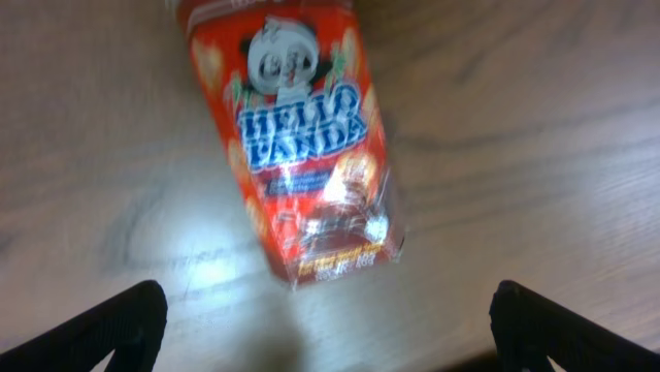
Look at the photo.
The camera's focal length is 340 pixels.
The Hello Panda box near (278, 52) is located 3.8 in from the end effector's fingertips.
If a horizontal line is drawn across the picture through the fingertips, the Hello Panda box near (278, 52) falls above it.
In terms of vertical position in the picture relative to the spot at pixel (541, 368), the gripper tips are further up.
